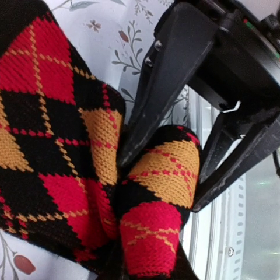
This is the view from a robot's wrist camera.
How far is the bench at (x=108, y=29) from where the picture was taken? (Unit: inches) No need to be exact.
5 in
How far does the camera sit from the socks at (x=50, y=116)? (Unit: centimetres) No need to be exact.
8 cm
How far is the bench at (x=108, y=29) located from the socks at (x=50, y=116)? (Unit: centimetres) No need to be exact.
8 cm
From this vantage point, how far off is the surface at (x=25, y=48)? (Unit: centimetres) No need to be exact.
7 cm
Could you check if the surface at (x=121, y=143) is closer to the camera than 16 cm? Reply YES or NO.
YES
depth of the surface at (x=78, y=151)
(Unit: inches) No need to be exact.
3 in
